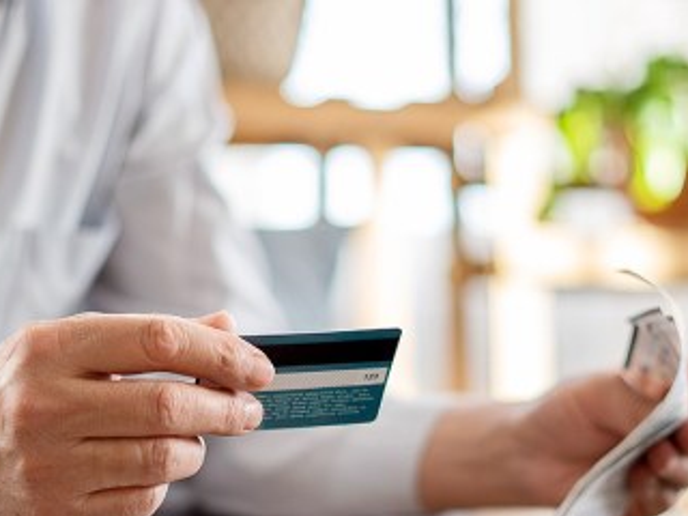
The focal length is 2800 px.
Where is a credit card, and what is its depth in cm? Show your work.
Pixel: (325, 377)
Edge pixels: (254, 396), (394, 357)
Apparent size = √((394 − 254)² + (396 − 357)²) = 145 px
Actual size ≈ 6.5 cm
Depth = focal length × actual size ÷ apparent size = 2800 × 6.5 ÷ 145 = 125.5 cm
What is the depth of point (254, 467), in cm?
173.9
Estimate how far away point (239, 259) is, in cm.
182.8
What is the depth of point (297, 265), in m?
2.00
